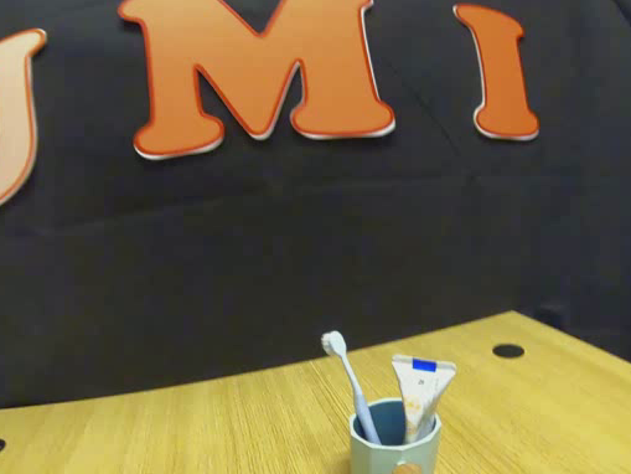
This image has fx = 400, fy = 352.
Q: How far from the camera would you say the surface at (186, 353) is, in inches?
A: 21 inches.
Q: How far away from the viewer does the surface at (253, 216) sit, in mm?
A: 529 millimetres.
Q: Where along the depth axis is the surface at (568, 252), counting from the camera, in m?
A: 0.70 metres.
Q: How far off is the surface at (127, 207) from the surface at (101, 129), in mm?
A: 125 millimetres.
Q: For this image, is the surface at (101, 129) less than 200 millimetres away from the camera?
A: No.
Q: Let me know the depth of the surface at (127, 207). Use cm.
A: 47 centimetres.
